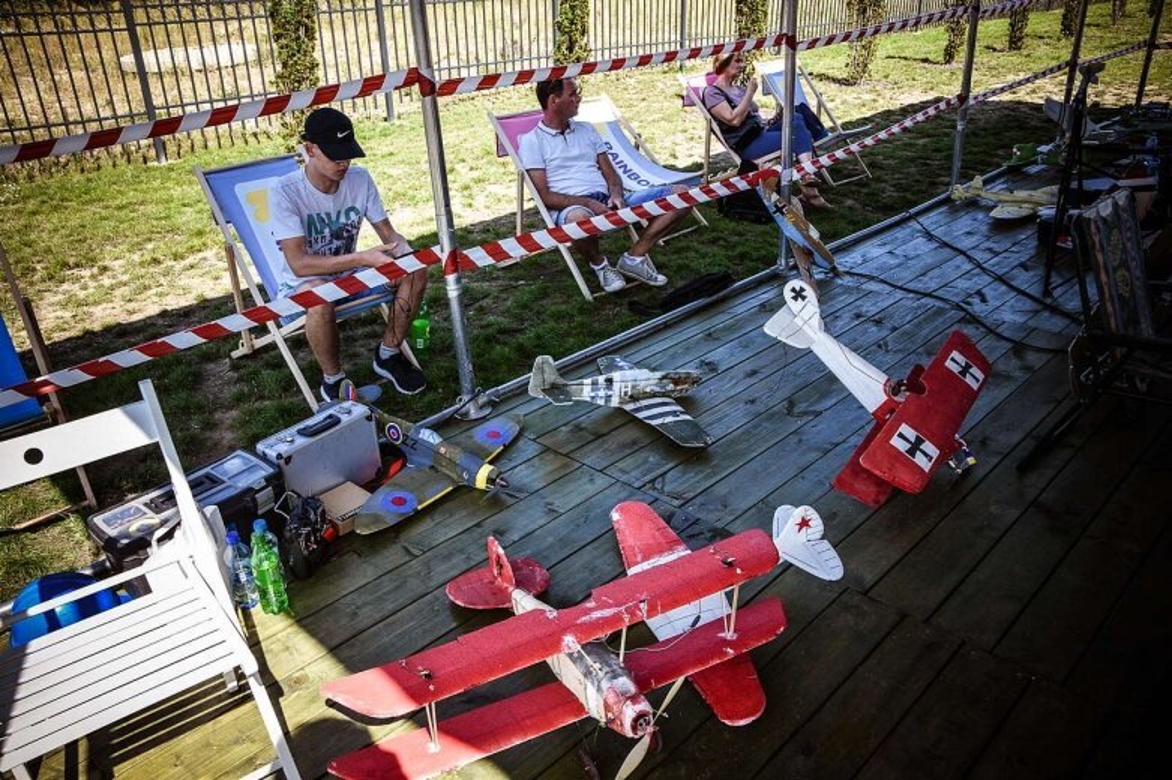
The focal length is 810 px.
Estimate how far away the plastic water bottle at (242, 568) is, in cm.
294.9
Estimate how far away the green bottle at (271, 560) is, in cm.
287.9
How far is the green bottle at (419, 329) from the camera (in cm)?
496.7
